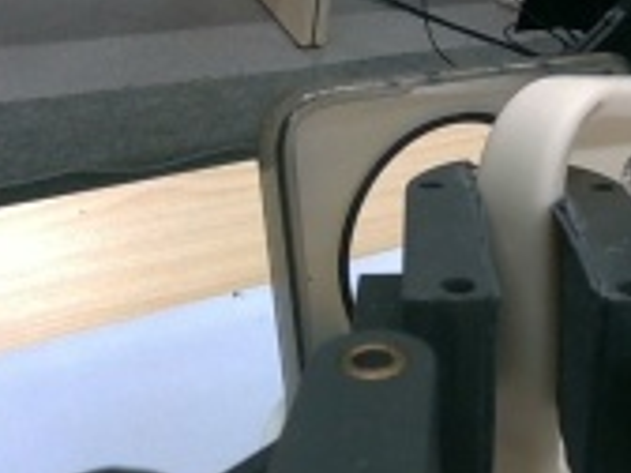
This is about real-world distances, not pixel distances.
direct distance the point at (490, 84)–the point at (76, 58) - 5 feet
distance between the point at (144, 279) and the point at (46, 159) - 4 feet
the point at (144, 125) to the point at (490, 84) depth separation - 4 feet
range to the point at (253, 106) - 5 feet
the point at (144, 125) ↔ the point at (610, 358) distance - 5 feet
